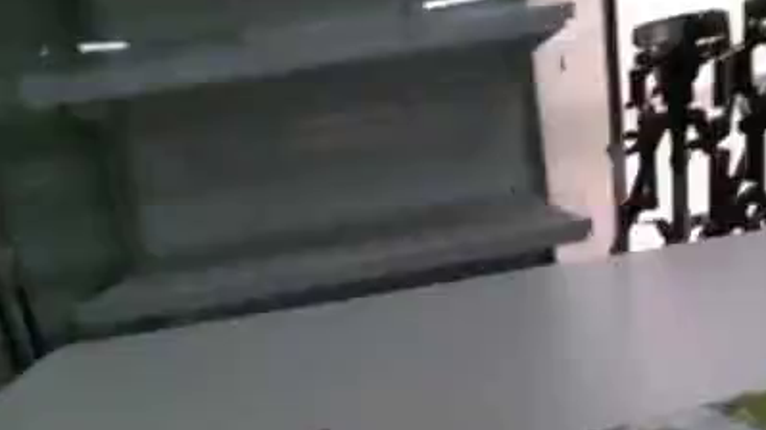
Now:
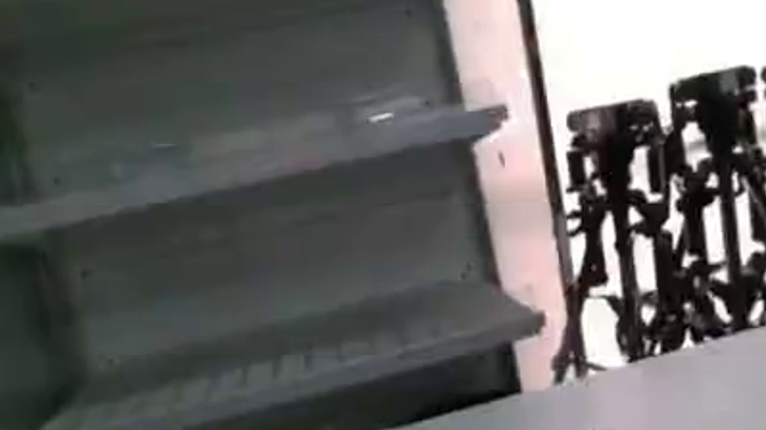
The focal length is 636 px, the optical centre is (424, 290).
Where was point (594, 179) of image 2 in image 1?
[654, 96]
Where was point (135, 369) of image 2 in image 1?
[189, 250]
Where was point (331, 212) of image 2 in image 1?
[386, 112]
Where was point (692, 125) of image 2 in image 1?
[763, 47]
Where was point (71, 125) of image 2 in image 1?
[141, 6]
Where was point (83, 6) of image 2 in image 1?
out of view
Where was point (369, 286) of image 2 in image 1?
[418, 191]
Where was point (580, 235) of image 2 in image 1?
[635, 154]
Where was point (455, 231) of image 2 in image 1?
[508, 142]
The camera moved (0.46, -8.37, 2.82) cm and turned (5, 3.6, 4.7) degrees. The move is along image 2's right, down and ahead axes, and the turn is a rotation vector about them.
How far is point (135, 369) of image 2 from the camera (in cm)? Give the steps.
Same point in image 1: (189, 250)
Lens distortion: small
Without the rotation = (189, 250) rotated by (-5, -3.6, -4.7) degrees = (142, 327)
Parallax in y = 327 - 369 = -42 px
Pixels from centre = 327 - 290 = 37 px
Depth = (focal length × move down - pixels from centre × move ahead) / parallax = (636 × (-8.37) - 37 × 2.82) / (-42) = (-5323.32 - 104.34) / (-42) = -5427.66 / (-42) = 129.2 cm
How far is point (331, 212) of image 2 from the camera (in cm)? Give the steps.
Same point in image 1: (386, 112)
Lens distortion: small
Without the rotation = (386, 112) rotated by (-5, -3.6, -4.7) degrees = (335, 175)
Parallax in y = 175 - 212 = -37 px
Pixels from centre = 175 - 290 = -115 px
Depth = (focal length × move down - pixels from centre × move ahead) / parallax = (636 × (-8.37) - (-115) × 2.82) / (-37) = (-5323.32 - (-324.3)) / (-37) = -4999.02 / (-37) = 135.1 cm
